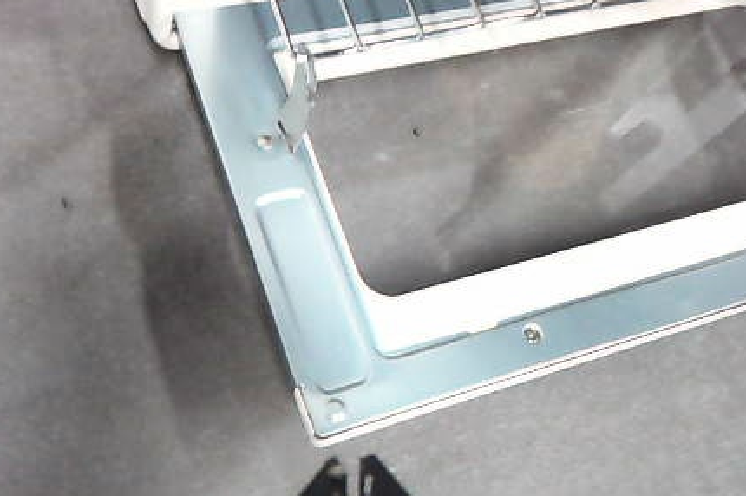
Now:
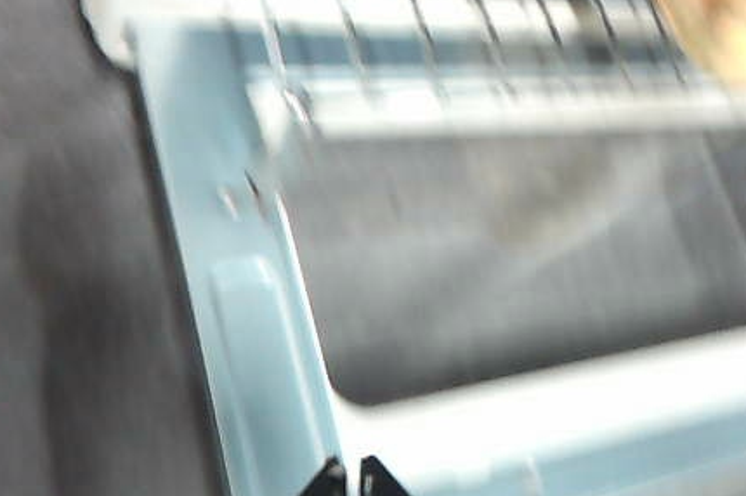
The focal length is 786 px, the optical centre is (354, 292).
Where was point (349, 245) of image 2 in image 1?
[378, 172]
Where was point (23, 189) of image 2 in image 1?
[113, 160]
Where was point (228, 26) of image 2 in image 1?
[253, 8]
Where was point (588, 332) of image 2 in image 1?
[602, 221]
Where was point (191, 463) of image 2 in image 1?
[265, 355]
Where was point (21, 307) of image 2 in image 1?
[123, 249]
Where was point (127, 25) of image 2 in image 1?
[174, 19]
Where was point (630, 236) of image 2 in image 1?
[639, 133]
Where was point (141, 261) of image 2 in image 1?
[209, 204]
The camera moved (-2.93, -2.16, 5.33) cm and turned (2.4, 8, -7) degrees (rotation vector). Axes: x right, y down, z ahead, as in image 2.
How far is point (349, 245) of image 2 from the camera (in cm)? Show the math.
Same point in image 1: (378, 172)
Lens distortion: small
Corrected for the turn = (378, 172) rotated by (-2.4, -8, 7) degrees = (281, 202)
Shift in x = 281 - 349 = -68 px
Pixels from centre = 281 - 354 = -73 px
Depth = (focal length * move right - pixels from centre * move ahead) / shift = (786 * (-2.93) - (-73) * 5.33) / (-68) = (-2302.98 - (-389.09)) / (-68) = -1913.89 / (-68) = 28.1 cm
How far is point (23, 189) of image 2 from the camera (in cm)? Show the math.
Same point in image 1: (113, 160)
Lens distortion: small
Corrected for the turn = (113, 160) rotated by (-2.4, -8, 7) degrees = (6, 151)
Shift in y = 151 - 189 = -38 px
Pixels from centre = 151 - 292 = -141 px
Depth = (focal length * move down - pixels from centre * move ahead) / shift = (786 * (-2.16) - (-141) * 5.33) / (-38) = (-1697.76 - (-751.53)) / (-38) = -946.23 / (-38) = 24.9 cm
